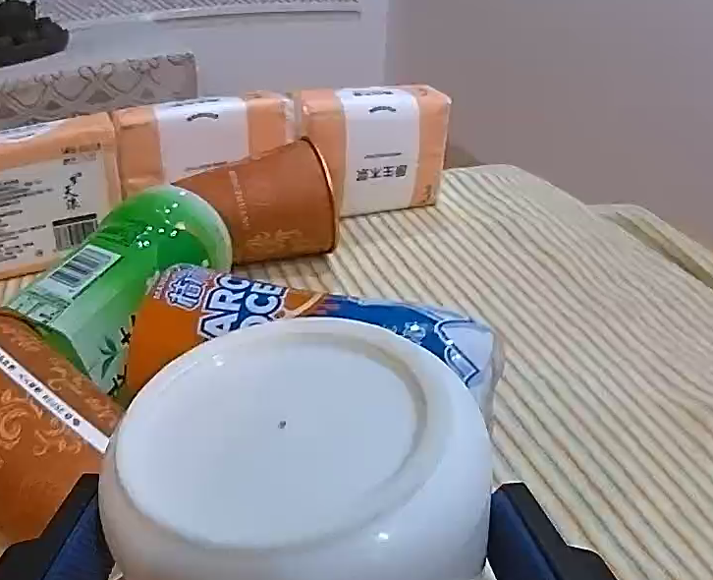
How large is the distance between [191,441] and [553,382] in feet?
0.726

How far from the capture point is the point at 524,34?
4.045 ft

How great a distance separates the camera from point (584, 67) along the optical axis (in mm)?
1101

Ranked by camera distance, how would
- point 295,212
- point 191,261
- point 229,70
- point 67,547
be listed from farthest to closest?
point 229,70, point 295,212, point 191,261, point 67,547

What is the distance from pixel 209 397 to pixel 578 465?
182 millimetres

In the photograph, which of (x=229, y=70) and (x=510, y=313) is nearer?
(x=510, y=313)

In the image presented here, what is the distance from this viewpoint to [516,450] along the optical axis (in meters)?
0.237

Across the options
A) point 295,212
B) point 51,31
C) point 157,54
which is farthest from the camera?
point 51,31

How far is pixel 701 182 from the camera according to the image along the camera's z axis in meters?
0.909

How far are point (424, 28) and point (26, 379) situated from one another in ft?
5.354

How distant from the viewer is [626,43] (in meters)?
0.983

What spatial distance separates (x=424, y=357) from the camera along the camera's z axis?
109 millimetres

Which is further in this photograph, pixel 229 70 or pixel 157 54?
pixel 229 70

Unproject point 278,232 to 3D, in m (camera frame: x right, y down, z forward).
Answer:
(-0.043, -0.032, 0.330)

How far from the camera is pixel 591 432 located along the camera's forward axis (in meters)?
0.248

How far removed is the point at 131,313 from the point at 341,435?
0.157 metres

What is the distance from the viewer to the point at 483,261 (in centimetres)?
37.7

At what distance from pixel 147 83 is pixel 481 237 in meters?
0.731

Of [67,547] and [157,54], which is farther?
[157,54]

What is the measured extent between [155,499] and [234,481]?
0.040ft

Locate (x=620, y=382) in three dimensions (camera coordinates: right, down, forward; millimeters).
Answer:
(132, 45, 280)

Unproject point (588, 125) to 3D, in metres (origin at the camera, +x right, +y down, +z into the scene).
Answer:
(0.472, -0.333, 1.130)

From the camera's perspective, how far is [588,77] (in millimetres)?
1095
